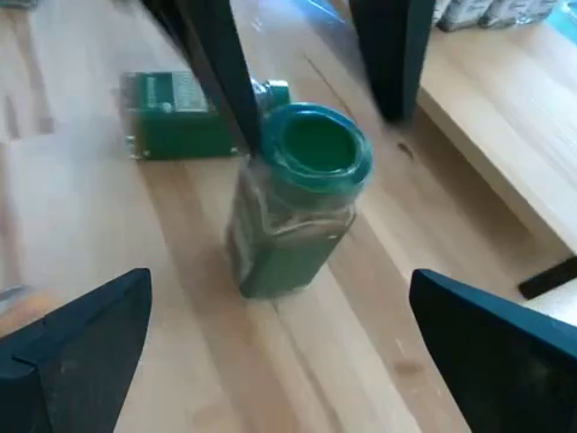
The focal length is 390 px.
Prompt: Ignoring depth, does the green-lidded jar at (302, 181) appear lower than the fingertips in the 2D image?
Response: Nope

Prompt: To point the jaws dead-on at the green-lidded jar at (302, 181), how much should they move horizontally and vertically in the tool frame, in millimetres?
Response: Right: 9 mm / up: 20 mm

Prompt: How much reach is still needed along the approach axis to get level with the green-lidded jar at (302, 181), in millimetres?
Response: 36 mm

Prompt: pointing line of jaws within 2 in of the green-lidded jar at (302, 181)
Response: Yep

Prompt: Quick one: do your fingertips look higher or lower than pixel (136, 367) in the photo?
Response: Higher

